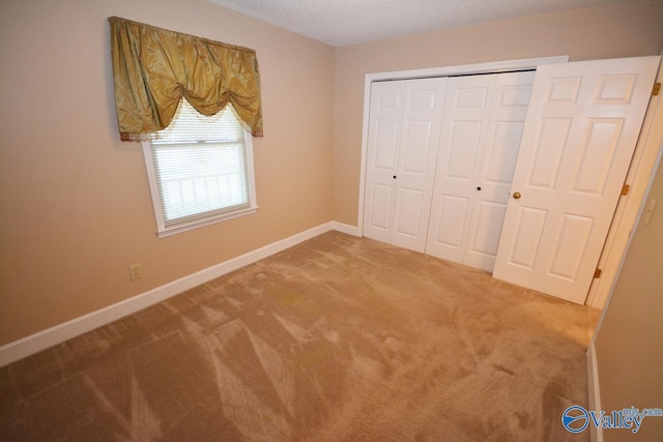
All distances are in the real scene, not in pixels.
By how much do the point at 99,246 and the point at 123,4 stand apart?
173 centimetres

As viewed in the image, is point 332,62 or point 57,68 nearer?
point 57,68

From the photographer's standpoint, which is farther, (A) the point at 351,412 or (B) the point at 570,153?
(B) the point at 570,153

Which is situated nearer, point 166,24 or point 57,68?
point 57,68

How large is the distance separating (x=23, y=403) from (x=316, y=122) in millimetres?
3476

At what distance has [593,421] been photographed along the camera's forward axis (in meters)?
1.47

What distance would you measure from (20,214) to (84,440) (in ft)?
4.55

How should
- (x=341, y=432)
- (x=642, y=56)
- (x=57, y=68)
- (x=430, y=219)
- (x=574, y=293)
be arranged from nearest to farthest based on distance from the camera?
(x=341, y=432), (x=57, y=68), (x=642, y=56), (x=574, y=293), (x=430, y=219)

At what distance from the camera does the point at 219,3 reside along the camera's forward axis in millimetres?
2373

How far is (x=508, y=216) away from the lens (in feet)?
8.99

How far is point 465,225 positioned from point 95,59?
11.7 feet

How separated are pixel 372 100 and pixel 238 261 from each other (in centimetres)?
255

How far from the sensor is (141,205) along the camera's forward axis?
7.36 feet

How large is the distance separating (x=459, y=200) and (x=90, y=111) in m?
3.41

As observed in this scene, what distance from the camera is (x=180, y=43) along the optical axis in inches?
85.3

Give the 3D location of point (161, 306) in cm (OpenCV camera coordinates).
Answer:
(-149, 75, 242)

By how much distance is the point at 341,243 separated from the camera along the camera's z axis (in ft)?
12.5

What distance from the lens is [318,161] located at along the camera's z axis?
3.83m

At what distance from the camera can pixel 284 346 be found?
2.01 metres

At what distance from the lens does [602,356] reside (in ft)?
5.47

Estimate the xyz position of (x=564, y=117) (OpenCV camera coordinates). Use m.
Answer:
(1.94, -0.87, 2.31)

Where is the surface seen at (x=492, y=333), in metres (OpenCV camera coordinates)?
(1.26, 0.88, 2.16)

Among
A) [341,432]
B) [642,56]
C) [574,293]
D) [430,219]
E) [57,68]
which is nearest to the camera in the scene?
[341,432]
